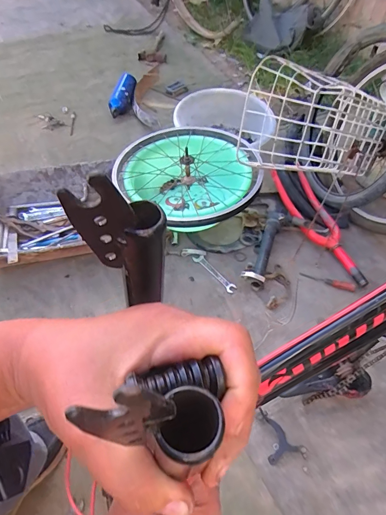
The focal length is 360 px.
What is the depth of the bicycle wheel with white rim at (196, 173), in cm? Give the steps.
Edges: (111, 176), (263, 176)
Actual size ≈ 41.4 cm
Size in the image = 263 − 111 = 152 px
Distance = focal length × actual size / size in the image = 360 × 41.4 / 152 = 98.1 cm
